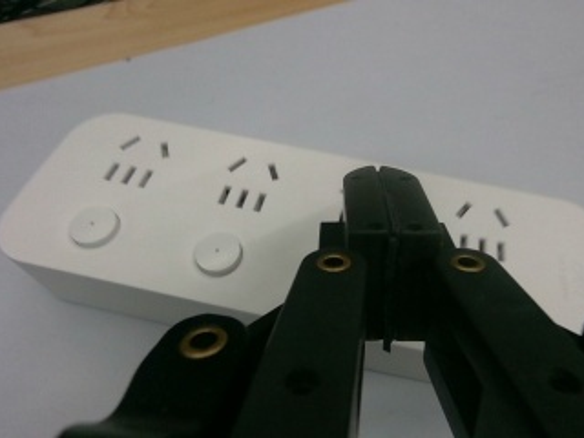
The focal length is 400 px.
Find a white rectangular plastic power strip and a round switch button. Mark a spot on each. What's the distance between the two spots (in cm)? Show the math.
White rectangular plastic power strip: pixel (146, 196), depth ≈ 13.6 cm
Round switch button: pixel (218, 252), depth ≈ 12.4 cm
Difference across the image ≈ 3.4 cm
Depth difference = 13.6 − 12.4 = 1.2 cm
Distance = √(difference across the image² + depth difference²) = √(3.4² + 1.2²) = 3.6 cm
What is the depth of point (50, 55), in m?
0.25
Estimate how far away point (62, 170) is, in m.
0.14
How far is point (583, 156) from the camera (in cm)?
20.7
